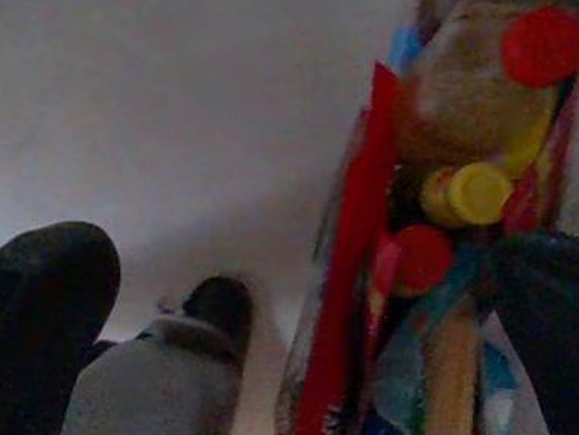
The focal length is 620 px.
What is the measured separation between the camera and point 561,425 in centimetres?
8.2

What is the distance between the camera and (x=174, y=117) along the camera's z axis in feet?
1.98

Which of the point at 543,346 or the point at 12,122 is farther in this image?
the point at 12,122

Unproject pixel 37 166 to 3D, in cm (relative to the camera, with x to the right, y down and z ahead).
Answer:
(-25.2, -5.1, 59.9)

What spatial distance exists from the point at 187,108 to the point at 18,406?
1.816 feet

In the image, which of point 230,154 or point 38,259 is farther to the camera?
point 230,154

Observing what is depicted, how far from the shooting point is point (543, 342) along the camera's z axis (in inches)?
3.46

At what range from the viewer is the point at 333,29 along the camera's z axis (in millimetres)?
602

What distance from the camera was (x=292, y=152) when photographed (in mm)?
609

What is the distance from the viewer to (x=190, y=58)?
1.968 ft

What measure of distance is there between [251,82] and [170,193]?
0.447ft

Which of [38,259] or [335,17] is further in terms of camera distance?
[335,17]

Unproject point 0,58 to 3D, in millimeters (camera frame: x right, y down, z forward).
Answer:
(-288, -158, 590)

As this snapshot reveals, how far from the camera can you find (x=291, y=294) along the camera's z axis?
61.6 centimetres

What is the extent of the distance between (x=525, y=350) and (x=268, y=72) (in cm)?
54.0

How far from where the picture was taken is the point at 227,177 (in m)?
0.61

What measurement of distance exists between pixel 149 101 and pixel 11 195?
0.549ft

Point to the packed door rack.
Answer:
(453, 209)
